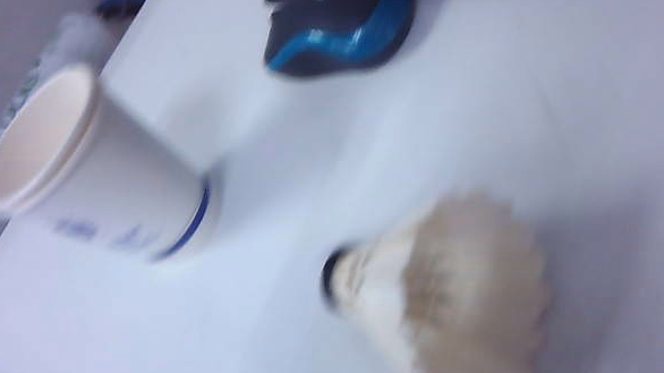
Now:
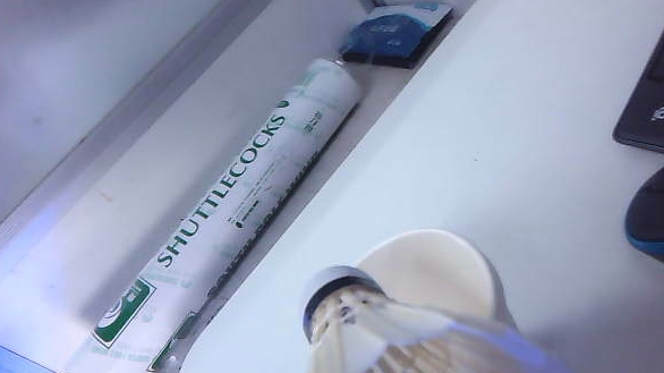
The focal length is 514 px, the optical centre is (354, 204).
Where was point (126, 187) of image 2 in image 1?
out of view
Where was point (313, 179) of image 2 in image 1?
hidden
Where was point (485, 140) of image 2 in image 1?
[191, 37]
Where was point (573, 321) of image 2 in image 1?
[241, 143]
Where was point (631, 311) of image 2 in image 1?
[275, 120]
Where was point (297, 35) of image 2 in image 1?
[45, 1]
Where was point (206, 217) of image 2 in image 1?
out of view
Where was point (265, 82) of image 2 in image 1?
[22, 51]
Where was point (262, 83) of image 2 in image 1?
[18, 53]
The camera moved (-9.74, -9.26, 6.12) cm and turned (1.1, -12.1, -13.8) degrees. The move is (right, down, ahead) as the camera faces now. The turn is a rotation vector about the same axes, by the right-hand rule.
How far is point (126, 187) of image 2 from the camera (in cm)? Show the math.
Same point in image 1: out of view, so can't triangulate
Estimated depth ≈ 54.9 cm
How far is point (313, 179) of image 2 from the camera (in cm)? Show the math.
Same point in image 1: hidden, so can't triangulate
Estimated depth ≈ 54.2 cm
